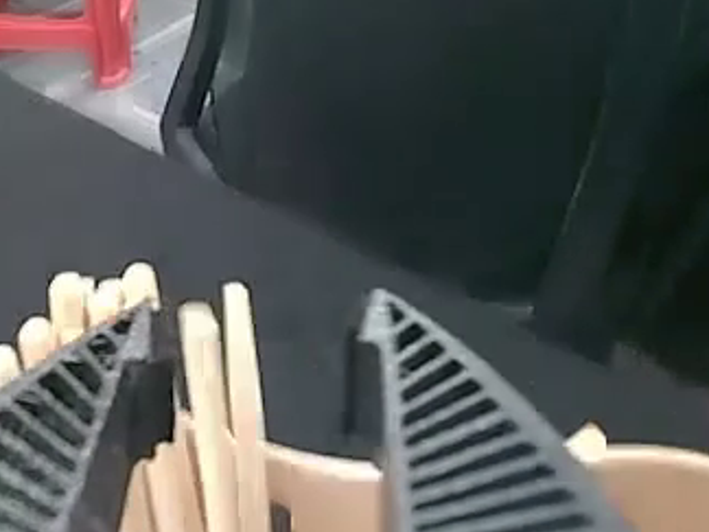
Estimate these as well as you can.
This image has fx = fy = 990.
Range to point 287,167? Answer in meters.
0.745 m
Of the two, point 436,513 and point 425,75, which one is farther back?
point 425,75
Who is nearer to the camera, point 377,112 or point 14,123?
point 14,123
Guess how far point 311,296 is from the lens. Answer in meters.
0.406 m
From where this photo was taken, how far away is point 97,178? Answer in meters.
0.442 m
